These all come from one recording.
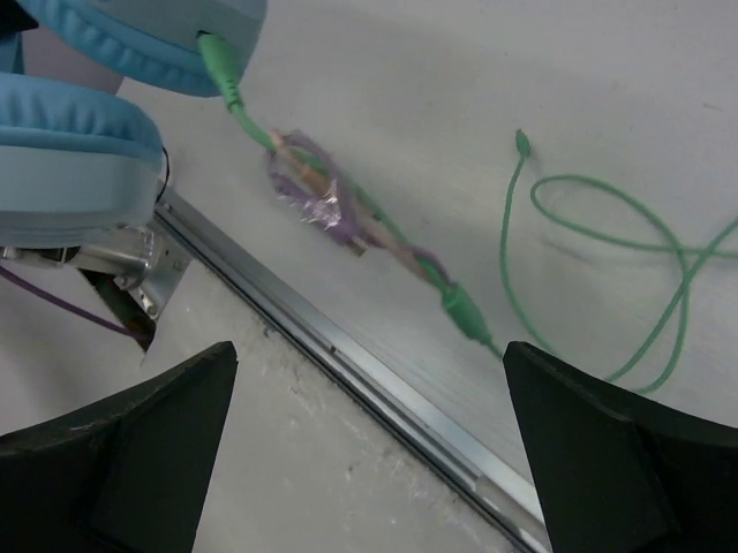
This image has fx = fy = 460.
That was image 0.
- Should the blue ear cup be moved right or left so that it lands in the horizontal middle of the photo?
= right
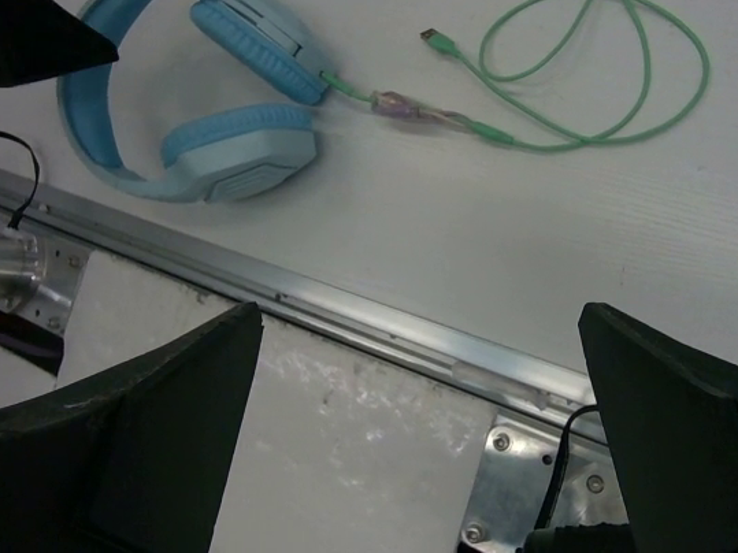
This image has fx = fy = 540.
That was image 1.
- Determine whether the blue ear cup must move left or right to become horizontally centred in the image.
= right
